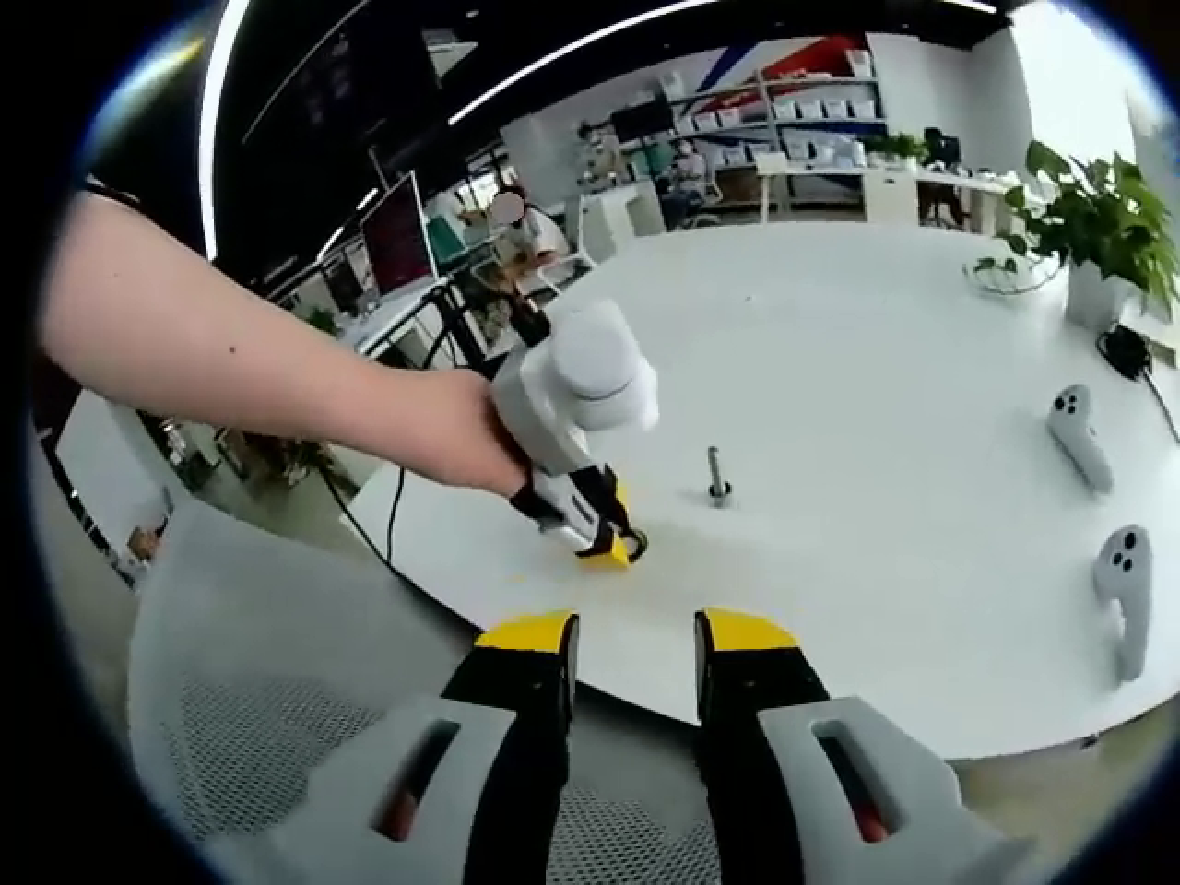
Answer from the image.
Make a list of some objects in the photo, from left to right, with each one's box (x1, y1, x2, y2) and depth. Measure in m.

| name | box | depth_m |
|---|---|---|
| green potted plant | [306, 306, 337, 337] | 2.300 |
| computer monitor | [323, 251, 363, 312] | 3.846 |
| white desk | [339, 278, 439, 358] | 0.631 |
| computer monitor | [361, 171, 437, 295] | 0.665 |
| white desk | [583, 179, 666, 264] | 3.444 |
| computer monitor | [610, 96, 675, 142] | 2.987 |
| metal bolt | [708, 446, 732, 507] | 0.314 |

